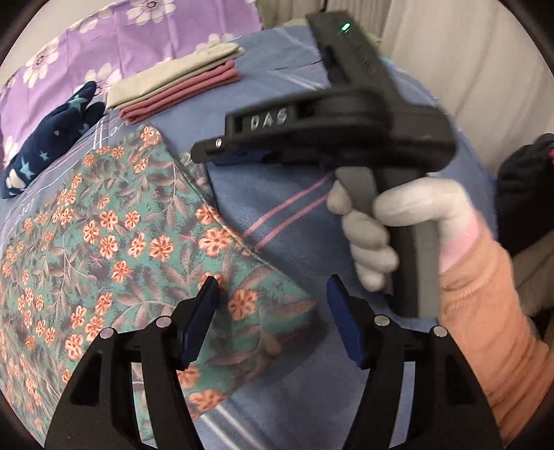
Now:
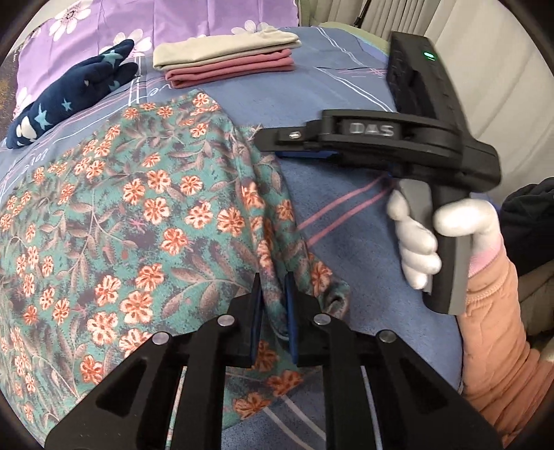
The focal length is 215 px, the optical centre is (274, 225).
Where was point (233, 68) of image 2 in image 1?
[180, 93]
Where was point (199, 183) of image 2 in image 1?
[138, 217]
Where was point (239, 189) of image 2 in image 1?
[170, 216]
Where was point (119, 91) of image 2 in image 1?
[88, 134]
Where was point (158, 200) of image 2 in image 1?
[110, 237]
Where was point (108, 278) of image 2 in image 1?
[79, 307]
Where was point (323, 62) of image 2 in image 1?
[284, 63]
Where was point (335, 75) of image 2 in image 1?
[288, 74]
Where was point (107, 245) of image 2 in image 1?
[77, 281]
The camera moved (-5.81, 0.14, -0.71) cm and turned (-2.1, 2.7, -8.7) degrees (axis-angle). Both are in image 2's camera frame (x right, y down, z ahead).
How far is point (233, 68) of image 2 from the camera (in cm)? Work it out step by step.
Match in image 1: (180, 93)
Lens distortion: too large to triangulate
Depth ≈ 22.7 cm
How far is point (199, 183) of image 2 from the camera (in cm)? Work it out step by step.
Match in image 1: (138, 217)
Lens distortion: too large to triangulate
Depth ≈ 14.6 cm
